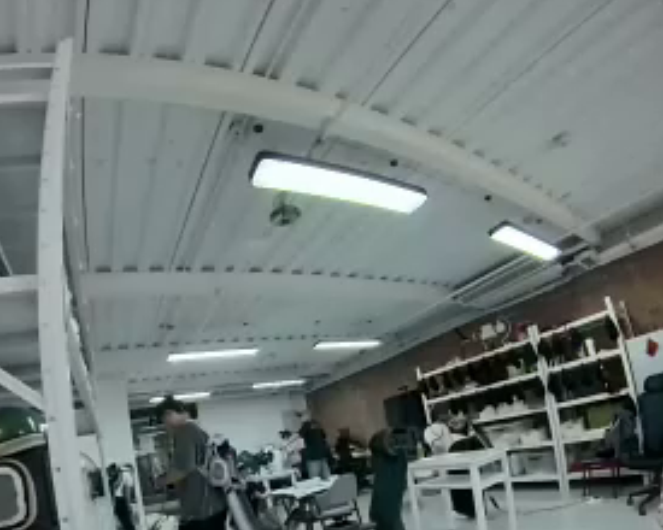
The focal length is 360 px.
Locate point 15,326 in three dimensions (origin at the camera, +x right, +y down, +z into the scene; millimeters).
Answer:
(-486, 57, 441)

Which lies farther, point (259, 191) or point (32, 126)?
point (259, 191)

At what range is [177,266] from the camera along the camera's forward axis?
288.0cm

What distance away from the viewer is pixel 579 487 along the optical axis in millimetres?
3146

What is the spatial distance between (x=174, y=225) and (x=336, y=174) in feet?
3.83

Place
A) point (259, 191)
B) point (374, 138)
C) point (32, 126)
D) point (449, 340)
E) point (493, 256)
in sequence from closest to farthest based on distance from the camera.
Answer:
point (32, 126) < point (374, 138) < point (259, 191) < point (493, 256) < point (449, 340)

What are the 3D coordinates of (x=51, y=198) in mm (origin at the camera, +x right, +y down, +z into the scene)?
(-371, -121, 436)

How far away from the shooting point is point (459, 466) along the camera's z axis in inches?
94.21

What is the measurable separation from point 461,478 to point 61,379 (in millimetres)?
3128

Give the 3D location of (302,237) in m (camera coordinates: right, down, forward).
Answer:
(-0.228, -0.228, 3.068)

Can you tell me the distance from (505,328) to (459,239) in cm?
154.1

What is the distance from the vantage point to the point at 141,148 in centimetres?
184.7

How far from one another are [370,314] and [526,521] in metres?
3.06

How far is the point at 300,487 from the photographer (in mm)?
3127

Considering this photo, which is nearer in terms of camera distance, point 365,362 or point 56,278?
point 56,278

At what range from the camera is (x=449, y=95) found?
2.15 metres

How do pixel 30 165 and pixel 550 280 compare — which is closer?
pixel 30 165

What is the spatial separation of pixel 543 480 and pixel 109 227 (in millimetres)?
4768

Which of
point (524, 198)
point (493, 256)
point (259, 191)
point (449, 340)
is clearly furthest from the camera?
point (449, 340)

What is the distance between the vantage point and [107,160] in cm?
181.3

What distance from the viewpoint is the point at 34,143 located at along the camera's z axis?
60.5cm

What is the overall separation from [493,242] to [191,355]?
11.288 feet

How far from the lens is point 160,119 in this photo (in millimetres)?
1752
